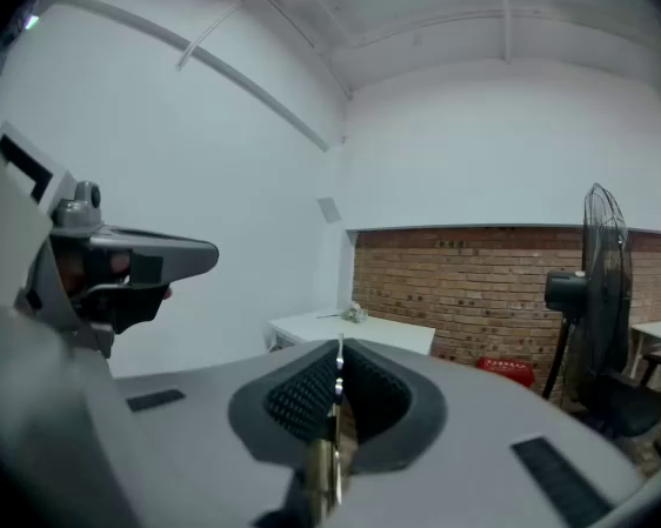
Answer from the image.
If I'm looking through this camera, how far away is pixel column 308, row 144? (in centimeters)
127

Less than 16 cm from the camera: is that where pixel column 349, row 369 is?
yep

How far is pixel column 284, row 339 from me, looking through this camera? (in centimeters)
97

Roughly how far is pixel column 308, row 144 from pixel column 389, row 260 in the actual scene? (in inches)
46

